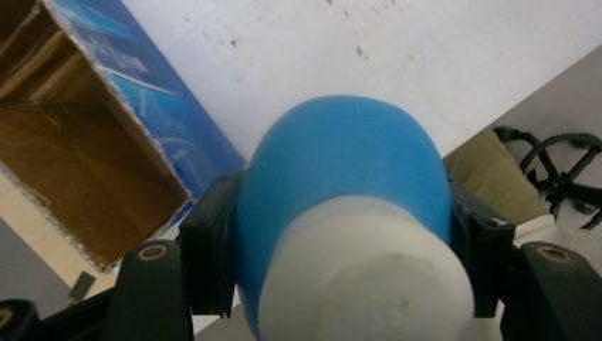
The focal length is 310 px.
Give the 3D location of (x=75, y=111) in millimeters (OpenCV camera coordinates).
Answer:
(-230, -60, 311)

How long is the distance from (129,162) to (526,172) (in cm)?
116.6

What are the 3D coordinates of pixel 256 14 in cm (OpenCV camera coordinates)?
(-5.1, -17.7, 34.8)

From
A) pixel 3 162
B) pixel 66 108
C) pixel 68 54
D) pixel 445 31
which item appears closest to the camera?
pixel 3 162

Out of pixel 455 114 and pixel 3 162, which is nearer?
pixel 3 162

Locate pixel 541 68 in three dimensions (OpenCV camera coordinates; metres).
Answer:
(0.282, -0.120, 0.359)

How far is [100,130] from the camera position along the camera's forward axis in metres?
0.327

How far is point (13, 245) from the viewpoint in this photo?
110.9 cm

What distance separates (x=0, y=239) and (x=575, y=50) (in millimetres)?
1637

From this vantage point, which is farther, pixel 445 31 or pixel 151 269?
pixel 445 31

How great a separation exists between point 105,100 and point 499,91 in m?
0.462

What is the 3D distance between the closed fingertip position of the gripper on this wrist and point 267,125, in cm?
26.9

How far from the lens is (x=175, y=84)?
1.056ft

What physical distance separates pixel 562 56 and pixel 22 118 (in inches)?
21.72

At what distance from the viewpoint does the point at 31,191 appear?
0.719 ft

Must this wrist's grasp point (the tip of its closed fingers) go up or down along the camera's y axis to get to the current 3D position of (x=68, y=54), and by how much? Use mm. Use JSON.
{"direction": "up", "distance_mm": 102}

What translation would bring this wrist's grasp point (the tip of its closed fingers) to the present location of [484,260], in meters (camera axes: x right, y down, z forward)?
(0.036, 0.015, -0.037)

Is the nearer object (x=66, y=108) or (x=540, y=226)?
(x=66, y=108)

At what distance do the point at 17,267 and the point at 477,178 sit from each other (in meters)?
1.507

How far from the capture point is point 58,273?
0.425 m

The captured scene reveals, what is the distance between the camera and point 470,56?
0.356m

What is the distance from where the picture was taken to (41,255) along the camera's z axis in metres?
0.420

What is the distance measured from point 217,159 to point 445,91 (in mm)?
272

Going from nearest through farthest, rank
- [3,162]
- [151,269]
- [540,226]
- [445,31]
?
[151,269], [3,162], [445,31], [540,226]

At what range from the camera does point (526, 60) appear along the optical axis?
35.7 cm

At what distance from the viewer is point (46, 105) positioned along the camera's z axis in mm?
279

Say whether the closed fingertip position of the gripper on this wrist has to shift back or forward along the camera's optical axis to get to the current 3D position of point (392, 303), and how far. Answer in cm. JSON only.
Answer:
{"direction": "back", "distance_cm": 6.0}
